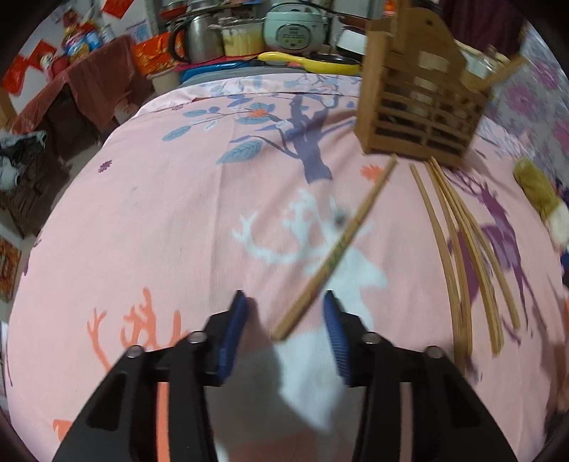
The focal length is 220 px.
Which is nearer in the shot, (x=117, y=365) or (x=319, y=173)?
(x=117, y=365)

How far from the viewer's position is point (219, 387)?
0.314 feet

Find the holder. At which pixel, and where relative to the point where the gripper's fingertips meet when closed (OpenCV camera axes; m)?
(419, 107), offset (0.136, -0.172, 0.029)

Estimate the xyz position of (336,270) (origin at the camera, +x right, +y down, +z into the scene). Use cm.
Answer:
(3.2, 1.8, 13.7)

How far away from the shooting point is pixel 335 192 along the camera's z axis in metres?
0.17

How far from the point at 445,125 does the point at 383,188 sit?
11.9 cm

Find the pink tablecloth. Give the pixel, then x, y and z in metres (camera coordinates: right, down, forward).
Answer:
[160, 214], at (-0.104, -0.023, 0.161)

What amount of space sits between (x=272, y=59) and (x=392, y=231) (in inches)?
24.10

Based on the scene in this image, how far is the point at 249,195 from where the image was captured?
0.554ft

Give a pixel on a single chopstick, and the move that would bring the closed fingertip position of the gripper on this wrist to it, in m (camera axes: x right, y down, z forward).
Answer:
(341, 244), offset (0.039, -0.033, 0.017)

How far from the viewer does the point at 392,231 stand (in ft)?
0.51

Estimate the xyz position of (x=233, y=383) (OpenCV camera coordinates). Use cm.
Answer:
(-2.8, 7.7, 9.8)

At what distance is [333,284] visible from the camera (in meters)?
0.13

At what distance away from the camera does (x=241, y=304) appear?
10.8 centimetres

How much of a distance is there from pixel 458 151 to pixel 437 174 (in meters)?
0.06

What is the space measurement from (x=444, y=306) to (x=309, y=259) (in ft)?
0.35

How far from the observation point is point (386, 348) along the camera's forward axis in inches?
2.73

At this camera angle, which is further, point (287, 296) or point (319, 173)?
point (319, 173)

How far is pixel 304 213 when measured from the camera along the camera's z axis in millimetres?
160

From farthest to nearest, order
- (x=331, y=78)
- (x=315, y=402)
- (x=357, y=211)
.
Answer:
(x=331, y=78) > (x=357, y=211) > (x=315, y=402)
